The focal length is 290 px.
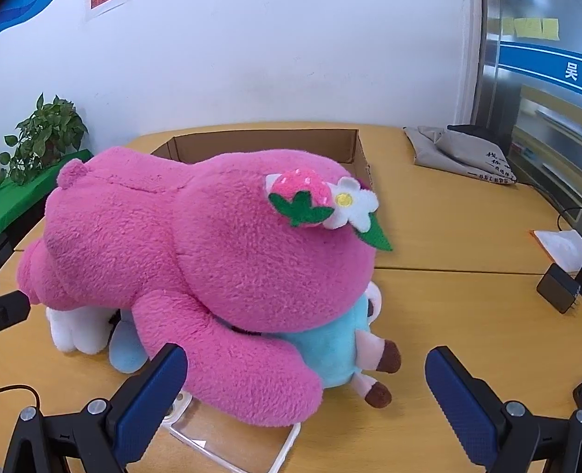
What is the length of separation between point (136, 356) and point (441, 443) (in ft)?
0.968

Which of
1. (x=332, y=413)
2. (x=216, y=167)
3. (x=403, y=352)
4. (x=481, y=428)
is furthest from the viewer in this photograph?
(x=403, y=352)

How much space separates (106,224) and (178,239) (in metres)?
0.057

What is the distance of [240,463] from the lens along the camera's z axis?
0.184 meters

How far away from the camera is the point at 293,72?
0.904 metres

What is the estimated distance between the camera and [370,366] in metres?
0.195

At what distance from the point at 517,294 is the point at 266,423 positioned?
1.241 ft

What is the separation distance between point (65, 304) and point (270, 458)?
21.8cm

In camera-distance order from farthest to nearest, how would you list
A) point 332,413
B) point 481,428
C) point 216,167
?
point 332,413
point 216,167
point 481,428

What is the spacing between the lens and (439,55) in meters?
0.784

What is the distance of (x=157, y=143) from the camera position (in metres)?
0.931

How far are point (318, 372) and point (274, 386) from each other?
1.98 inches

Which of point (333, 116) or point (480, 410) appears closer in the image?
point (480, 410)

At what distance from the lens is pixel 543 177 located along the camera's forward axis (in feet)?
1.929

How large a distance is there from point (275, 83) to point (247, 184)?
3.103ft

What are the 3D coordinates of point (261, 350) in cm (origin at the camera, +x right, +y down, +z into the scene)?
(-1.9, 7.0, 16.9)

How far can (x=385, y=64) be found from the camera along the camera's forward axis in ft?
2.776

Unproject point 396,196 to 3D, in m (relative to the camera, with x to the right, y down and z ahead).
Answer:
(0.204, -0.080, 0.528)

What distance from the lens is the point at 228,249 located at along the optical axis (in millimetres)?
152

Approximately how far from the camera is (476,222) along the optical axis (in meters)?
0.454

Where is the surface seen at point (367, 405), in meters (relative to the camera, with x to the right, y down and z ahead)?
(0.070, 0.155, 0.225)

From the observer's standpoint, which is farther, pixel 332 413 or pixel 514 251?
pixel 514 251
